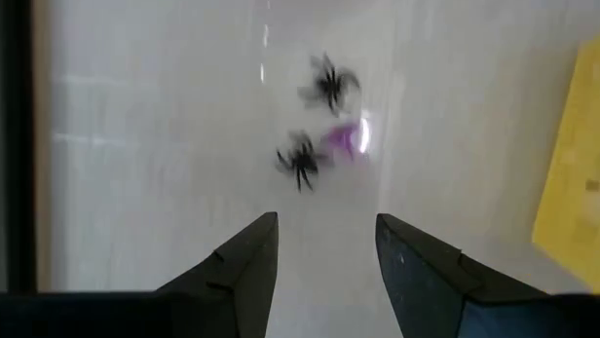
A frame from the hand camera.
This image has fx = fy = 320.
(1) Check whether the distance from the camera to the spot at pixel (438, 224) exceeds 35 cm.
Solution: No
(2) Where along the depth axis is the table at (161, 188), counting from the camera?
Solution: About 18.0 cm
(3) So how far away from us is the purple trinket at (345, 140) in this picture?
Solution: About 18.4 cm
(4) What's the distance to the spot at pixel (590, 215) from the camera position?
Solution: About 15.7 cm
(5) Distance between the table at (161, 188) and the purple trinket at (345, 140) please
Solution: About 11.0 cm
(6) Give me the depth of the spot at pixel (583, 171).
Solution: About 16.6 cm
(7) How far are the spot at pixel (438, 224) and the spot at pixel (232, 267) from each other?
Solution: About 16.2 cm
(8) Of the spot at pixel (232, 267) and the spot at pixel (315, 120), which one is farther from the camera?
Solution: The spot at pixel (315, 120)
